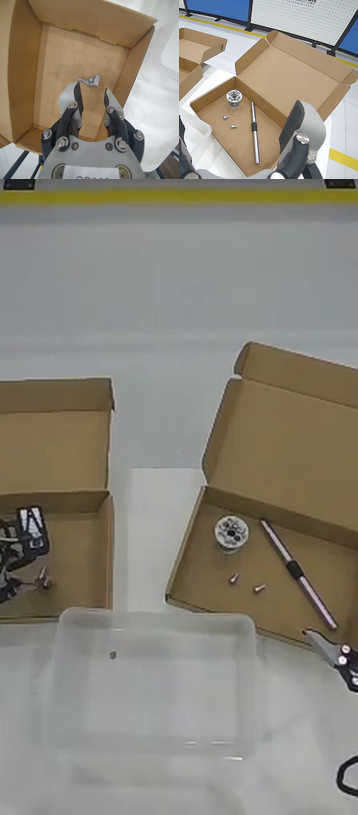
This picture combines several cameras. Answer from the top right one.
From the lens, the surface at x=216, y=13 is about 1.7 metres away.
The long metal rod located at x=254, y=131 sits 0.4 metres from the camera.
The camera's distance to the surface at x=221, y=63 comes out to 1.2 metres.
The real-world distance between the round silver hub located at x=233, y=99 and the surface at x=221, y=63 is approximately 1.0 metres.
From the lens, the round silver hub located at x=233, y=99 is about 0.4 metres away.
